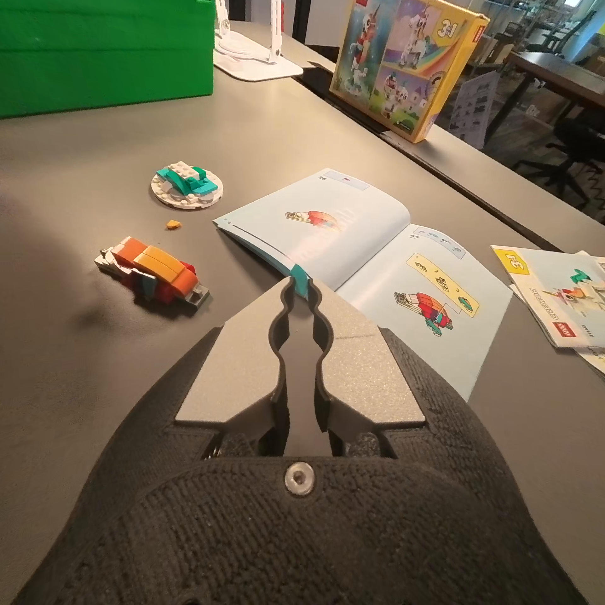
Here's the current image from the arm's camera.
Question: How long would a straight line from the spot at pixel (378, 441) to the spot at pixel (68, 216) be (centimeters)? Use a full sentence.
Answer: The distance from the spot at pixel (378, 441) to the spot at pixel (68, 216) is 27.1 centimetres.

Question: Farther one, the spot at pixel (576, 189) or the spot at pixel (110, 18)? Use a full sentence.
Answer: Depth comparison of the spot at pixel (576, 189) and the spot at pixel (110, 18): the farther is the spot at pixel (576, 189).

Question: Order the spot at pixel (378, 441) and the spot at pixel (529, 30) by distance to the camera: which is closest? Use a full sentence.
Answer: In the comparison between the spot at pixel (378, 441) and the spot at pixel (529, 30), the closer to the camera is the spot at pixel (378, 441).

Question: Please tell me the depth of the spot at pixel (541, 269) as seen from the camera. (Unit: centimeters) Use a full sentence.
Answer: The z-distance from the camera to the spot at pixel (541, 269) is 28.3 centimetres.

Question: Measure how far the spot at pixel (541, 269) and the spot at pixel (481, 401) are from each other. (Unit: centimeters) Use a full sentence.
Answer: The estimated distance from the spot at pixel (481, 401) to the spot at pixel (541, 269) is 20.1 centimetres.

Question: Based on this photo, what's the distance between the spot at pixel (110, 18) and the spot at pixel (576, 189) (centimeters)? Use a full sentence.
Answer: The direct distance between the spot at pixel (110, 18) and the spot at pixel (576, 189) works out to 305.2 centimetres.

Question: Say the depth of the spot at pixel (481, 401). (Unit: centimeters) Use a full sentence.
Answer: The camera sees the spot at pixel (481, 401) at a depth of 18.4 centimetres.

